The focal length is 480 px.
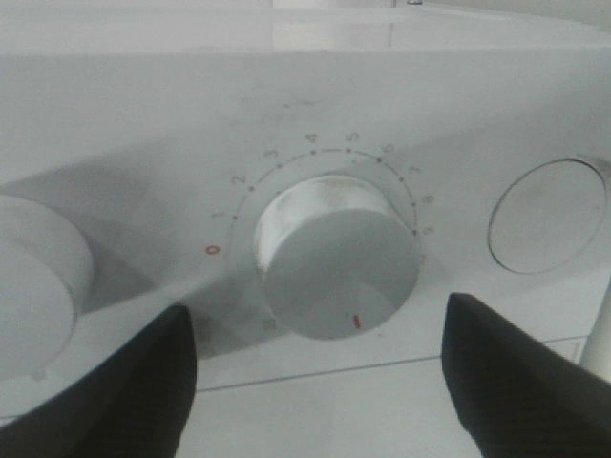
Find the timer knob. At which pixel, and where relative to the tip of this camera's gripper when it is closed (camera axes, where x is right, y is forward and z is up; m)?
(339, 259), offset (0.003, -0.010, 0.028)

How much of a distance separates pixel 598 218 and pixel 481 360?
0.228 feet

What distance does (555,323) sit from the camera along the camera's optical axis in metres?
0.154

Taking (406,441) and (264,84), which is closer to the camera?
(264,84)

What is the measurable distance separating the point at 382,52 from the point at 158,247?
68 mm

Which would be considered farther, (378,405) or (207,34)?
(378,405)

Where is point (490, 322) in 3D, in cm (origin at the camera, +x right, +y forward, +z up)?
(3.9, 10.2, -2.4)

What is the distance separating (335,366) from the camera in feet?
0.467

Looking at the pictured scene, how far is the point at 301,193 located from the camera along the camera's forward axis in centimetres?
10.8

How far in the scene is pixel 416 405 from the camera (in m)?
0.157

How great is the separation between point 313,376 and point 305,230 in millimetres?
61

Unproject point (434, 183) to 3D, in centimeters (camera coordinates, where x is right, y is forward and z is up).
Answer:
(3.3, 12.1, 0.7)

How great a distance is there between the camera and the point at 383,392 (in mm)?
151

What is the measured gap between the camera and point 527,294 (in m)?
0.145

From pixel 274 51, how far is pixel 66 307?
0.222ft

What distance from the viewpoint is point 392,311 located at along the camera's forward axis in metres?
0.116

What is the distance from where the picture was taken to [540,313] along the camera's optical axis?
15.0 centimetres

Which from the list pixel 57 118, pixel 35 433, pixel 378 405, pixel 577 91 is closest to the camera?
pixel 35 433
